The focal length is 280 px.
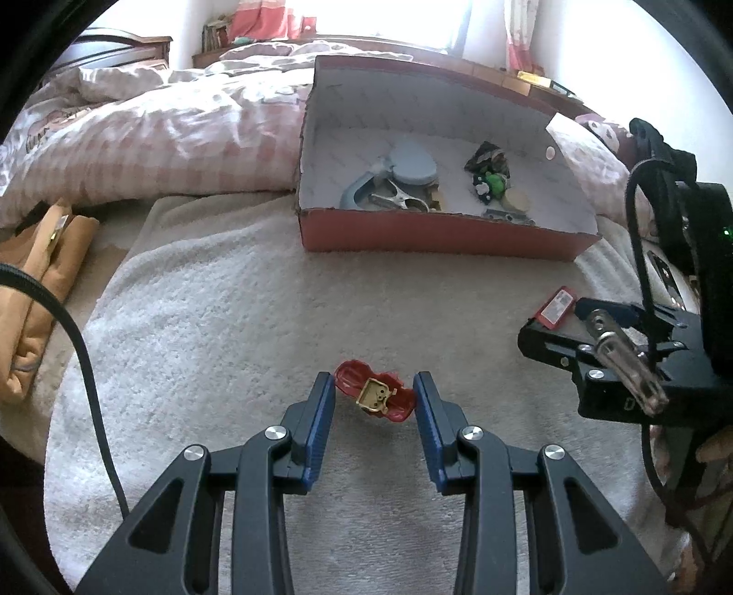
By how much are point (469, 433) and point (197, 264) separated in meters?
0.206

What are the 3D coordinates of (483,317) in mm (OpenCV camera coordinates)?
(74, 7, 177)

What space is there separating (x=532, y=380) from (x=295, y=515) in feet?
0.490

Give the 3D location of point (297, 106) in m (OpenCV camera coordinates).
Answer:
(-0.083, -0.223, 0.246)

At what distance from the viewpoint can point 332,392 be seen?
110 mm

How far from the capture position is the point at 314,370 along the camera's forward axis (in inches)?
5.58

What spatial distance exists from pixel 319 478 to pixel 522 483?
3.32 inches

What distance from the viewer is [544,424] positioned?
12.9 cm

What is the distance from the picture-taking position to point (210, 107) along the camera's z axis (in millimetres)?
231

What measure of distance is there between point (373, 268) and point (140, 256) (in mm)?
200

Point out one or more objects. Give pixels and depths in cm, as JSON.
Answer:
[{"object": "pink checked duvet", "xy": [161, 137], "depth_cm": 19.6}, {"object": "small red toy car", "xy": [376, 397], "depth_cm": 11.4}]

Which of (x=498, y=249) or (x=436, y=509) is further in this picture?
(x=498, y=249)

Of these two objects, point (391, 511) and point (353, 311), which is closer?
point (391, 511)

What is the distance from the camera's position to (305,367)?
0.142m

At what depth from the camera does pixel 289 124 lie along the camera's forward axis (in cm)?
23.8

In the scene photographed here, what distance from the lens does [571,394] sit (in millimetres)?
142

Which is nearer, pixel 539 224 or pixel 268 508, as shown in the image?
pixel 268 508

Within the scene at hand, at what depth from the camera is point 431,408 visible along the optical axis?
91mm
